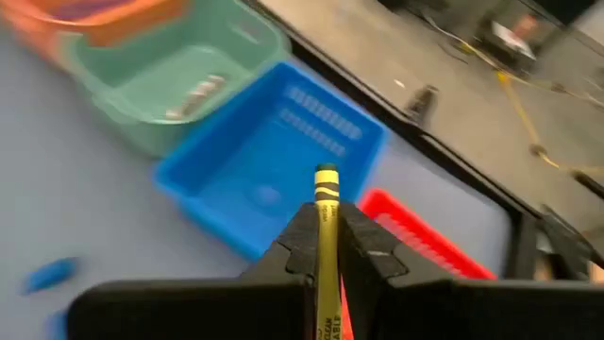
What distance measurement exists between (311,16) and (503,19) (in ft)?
6.076

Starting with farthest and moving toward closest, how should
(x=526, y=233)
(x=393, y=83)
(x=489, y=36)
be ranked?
(x=489, y=36)
(x=393, y=83)
(x=526, y=233)

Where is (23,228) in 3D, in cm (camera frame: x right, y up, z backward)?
(-17.0, -3.6, -18.6)

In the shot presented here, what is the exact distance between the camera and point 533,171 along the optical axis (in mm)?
1940

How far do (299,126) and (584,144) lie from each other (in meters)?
3.021

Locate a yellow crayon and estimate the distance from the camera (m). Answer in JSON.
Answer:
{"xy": [326, 222], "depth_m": 0.097}

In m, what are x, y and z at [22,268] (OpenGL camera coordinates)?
(-0.161, -0.057, -0.175)

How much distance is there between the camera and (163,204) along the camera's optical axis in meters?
0.222

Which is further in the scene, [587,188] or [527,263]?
[587,188]

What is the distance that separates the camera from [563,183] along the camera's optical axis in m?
1.970

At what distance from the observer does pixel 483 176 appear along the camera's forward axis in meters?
0.342

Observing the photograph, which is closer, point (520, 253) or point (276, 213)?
point (276, 213)

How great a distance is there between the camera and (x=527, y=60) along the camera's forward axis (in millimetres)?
2631

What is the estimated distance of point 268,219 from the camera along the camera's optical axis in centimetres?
24.1

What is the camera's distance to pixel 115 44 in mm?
233

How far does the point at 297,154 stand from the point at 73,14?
0.238 meters

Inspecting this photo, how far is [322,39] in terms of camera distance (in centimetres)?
194.6

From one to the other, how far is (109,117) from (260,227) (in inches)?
5.35
